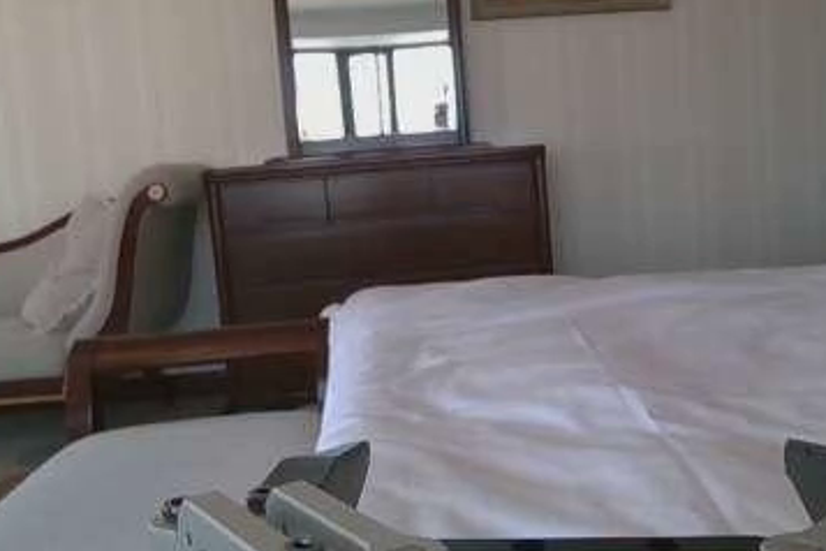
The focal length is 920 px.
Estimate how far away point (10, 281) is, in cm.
326.3
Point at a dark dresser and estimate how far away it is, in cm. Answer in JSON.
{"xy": [311, 228], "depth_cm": 308.6}
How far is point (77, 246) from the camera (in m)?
3.06
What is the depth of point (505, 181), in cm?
315.8
